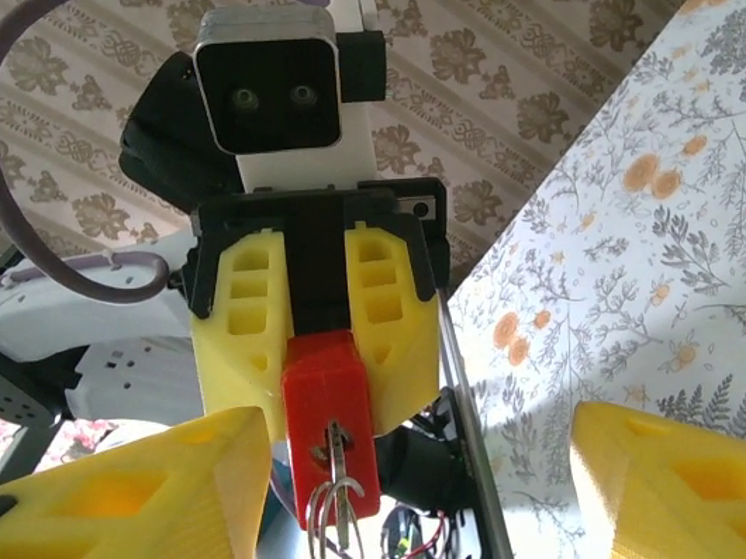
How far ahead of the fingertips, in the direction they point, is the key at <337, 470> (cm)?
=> About 2.1 cm along the axis.
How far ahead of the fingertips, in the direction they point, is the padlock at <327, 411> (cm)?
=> About 2.9 cm along the axis.
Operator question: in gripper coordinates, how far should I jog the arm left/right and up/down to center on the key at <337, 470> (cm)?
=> Move the gripper 1.9 cm left and 3.5 cm down.
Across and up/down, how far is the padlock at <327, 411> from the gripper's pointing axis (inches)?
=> You'd move 0.8 in left and 1.0 in down.
